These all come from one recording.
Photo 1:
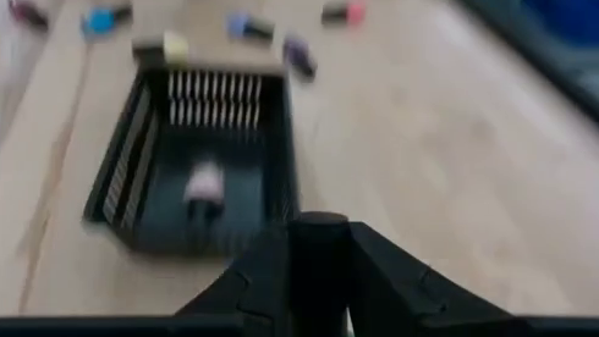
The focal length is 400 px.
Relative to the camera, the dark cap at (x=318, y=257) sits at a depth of 9.1 cm.
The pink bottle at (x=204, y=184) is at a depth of 27.7 cm.
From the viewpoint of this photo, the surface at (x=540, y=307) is 26.1 cm away.
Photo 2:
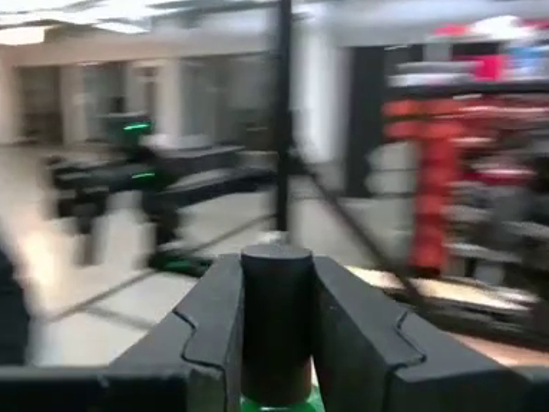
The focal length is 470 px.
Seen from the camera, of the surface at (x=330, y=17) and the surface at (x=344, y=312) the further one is the surface at (x=330, y=17).
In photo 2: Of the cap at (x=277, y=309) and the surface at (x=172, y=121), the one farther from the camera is the surface at (x=172, y=121).
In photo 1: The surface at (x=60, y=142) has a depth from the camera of 29.9 cm.
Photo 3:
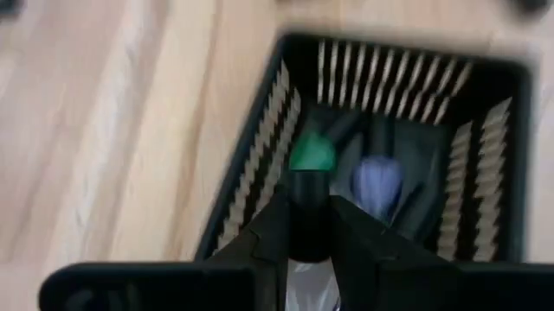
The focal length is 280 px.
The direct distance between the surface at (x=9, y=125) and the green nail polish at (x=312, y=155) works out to 24.4 cm.
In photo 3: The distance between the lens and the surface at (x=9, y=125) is 22.3 cm.
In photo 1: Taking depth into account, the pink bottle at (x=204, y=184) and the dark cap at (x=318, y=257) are 20.0 cm apart.
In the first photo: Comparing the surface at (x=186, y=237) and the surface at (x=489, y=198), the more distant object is the surface at (x=489, y=198).
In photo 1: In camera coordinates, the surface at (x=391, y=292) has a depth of 6.8 cm.
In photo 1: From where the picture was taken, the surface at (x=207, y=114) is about 32.7 cm away.
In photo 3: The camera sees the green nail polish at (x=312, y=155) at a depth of 16.3 cm.
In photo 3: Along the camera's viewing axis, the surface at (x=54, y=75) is 23.4 cm out.
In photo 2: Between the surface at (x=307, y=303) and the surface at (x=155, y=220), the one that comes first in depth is the surface at (x=307, y=303).
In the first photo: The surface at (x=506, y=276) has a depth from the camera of 27.5 cm.
